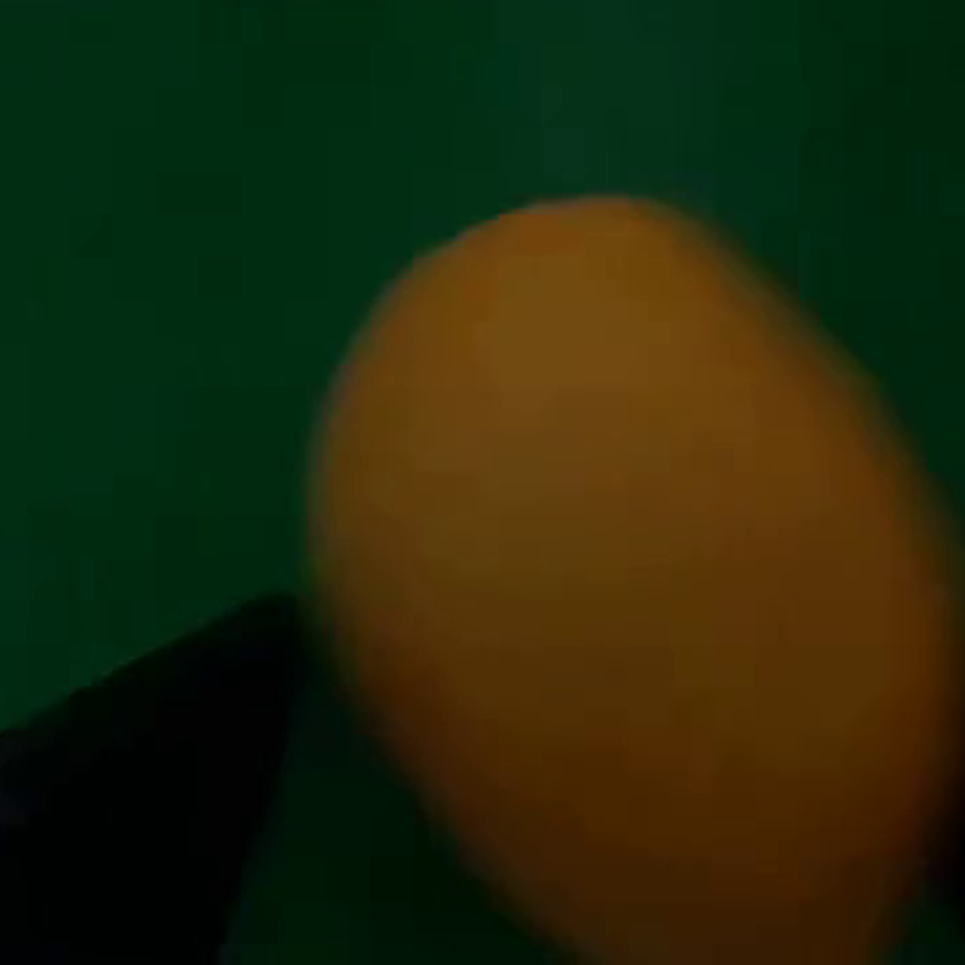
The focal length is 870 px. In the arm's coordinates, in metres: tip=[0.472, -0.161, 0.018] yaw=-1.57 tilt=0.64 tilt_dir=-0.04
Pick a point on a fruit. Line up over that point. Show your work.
Fruit: at (631, 561)
Where the gripper would land: (585, 642)
Gap right in the image ≈ -0.001 m
Gap up in the image ≈ 0.002 m
Image right, in the arm's axes = (cos(yaw), sin(yaw)) = (cos(-1.57), sin(-1.57)) = (0.001, -1.000)
Image up, in the arm's axes = (-sin(yaw), cos(yaw)) = (1.000, 0.001)
Move = gap right · image right + gap up · image up = -0.001 · (0.001, -1.000) + 0.002 · (1.000, 0.001) = (0.002, 0.001) m
New position = tip + move = (0.472, -0.161) + (0.002, 0.001) = (0.474, -0.160) m
Distance to move = √(0.002² + 0.001²) = 0.002 m
Lined up already (within 0.02 m)? 0.002 < 0.02, so yes
